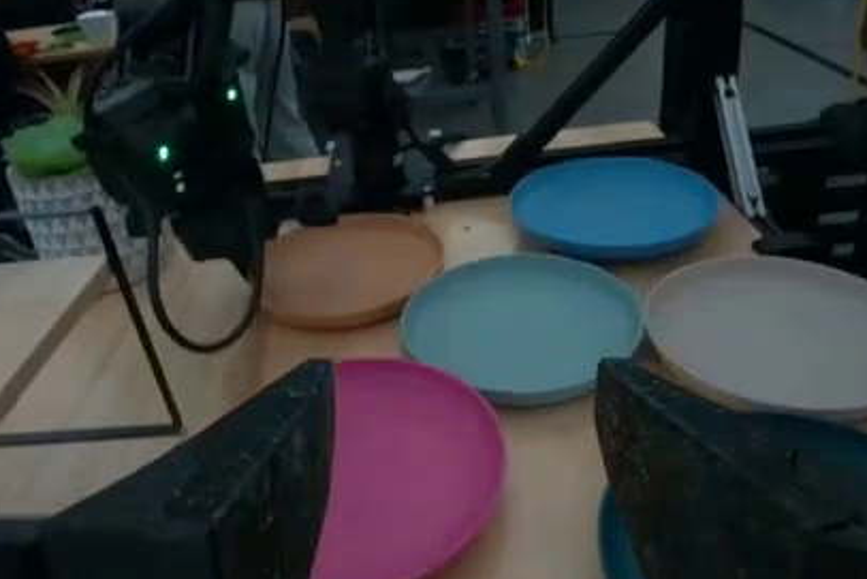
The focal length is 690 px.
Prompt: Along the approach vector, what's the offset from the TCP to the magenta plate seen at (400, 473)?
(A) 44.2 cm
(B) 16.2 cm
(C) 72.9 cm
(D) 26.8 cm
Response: D

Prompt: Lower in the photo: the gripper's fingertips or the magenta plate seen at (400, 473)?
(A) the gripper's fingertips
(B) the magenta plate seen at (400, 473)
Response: B

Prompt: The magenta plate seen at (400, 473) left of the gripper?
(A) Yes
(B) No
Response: A

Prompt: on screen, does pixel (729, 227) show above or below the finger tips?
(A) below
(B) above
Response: B

